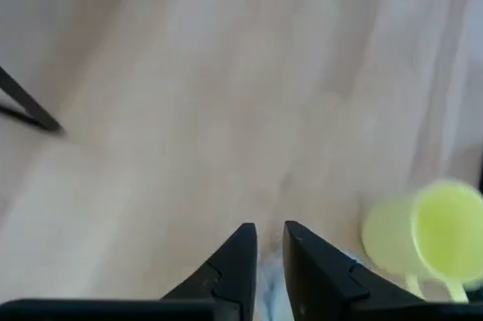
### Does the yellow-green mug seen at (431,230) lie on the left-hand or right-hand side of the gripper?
right

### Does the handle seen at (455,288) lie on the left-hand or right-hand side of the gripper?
right

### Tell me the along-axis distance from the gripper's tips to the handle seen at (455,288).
0.118 m

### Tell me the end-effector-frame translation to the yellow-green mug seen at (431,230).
right 0.191 m / down 0.101 m / forward 0.188 m

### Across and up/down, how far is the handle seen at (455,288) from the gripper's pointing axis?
right 0.174 m / down 0.117 m

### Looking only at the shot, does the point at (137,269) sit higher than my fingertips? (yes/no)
no

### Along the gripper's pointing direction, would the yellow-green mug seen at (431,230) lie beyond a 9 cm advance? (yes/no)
yes

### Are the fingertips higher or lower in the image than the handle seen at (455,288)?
higher

